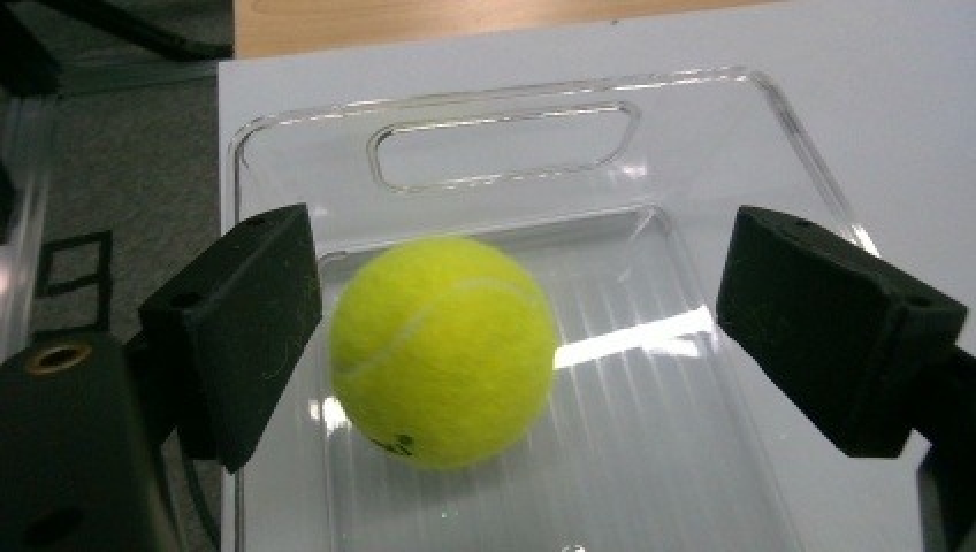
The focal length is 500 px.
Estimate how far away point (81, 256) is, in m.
0.91
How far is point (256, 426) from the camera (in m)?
0.08
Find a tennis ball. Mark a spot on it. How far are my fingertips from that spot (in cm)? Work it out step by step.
Where the fingertips would meet: pixel (509, 254), depth ≈ 10.8 cm
Tennis ball: pixel (443, 334), depth ≈ 12.9 cm
Forward = object depth - fingertip depth = 12.9 - 10.8 = 2.1 cm
Right of the fingertips ≈ -1.6 cm
Down from the fingertips ≈ 2.0 cm
Distance = √(forward² + right² + down²) = √(2.1² + (-1.6)² + 2.0²) = 3.3 cm
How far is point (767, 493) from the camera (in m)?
0.17
